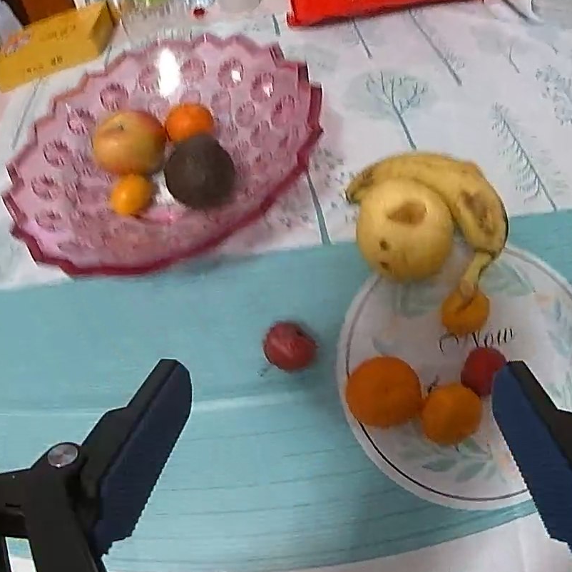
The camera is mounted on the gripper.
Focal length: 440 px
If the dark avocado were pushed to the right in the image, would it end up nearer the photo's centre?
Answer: yes
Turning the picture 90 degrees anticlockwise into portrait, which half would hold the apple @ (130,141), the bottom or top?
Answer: bottom
